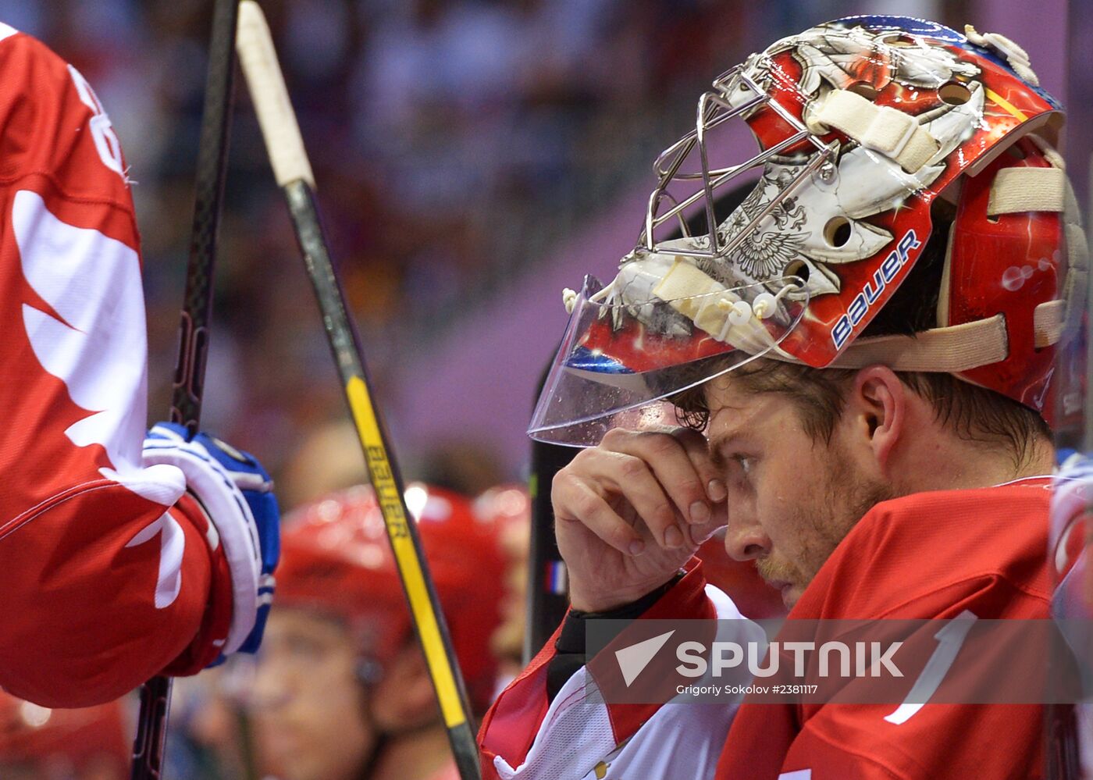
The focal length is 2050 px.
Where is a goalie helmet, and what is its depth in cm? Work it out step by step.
Location: (839, 226)
Edges: (533, 414), (1058, 126)
Apparent size = √((1058 - 533)² + (414 - 126)²) = 599 px
Actual size ≈ 36.5 cm
Depth = focal length · actual size / apparent size = 2050 · 36.5 / 599 = 124.9 cm
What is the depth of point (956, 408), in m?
1.25
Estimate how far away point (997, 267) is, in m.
1.24
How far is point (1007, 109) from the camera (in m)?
1.25
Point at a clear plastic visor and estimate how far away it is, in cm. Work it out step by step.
Location: (655, 355)
Edges: (532, 414), (806, 292)
Apparent size = √((806 - 532)² + (414 - 292)²) = 300 px
Actual size ≈ 18.6 cm
Depth = focal length · actual size / apparent size = 2050 · 18.6 / 300 = 127.1 cm
